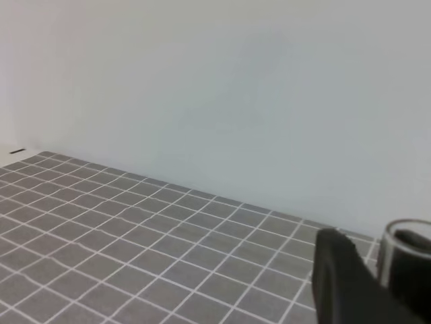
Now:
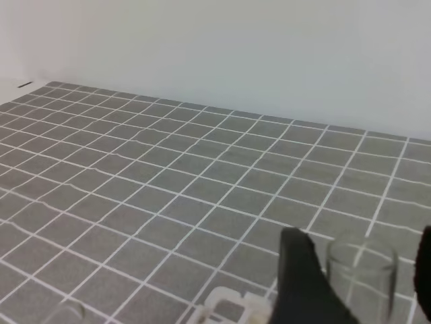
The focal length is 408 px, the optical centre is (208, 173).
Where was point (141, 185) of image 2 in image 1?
[121, 265]
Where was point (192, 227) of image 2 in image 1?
[168, 313]
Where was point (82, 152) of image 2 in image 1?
[67, 226]
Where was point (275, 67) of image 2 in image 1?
[257, 162]
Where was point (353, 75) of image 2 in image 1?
[326, 177]
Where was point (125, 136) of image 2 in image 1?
[111, 212]
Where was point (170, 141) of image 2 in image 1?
[154, 221]
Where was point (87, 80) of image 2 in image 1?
[80, 153]
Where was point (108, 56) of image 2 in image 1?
[102, 134]
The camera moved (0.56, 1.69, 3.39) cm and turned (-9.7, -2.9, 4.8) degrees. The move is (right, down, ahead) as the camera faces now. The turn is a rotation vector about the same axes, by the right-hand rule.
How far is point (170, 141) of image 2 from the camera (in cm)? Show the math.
Match in image 1: (154, 221)
Lens distortion: small
With the camera's turn undone = (154, 221) rotated by (9.7, 2.9, -4.8) degrees = (176, 155)
Parallax in y = 155 - 141 = 14 px
Pixels from centre = 155 - 173 = -18 px
Depth = (focal length * move down - pixels from centre * move ahead) / parallax = (408 * 1.69 - (-18) * 3.39) / 14 = (689.52 - (-61.02)) / 14 = 750.54 / 14 = 53.6 cm
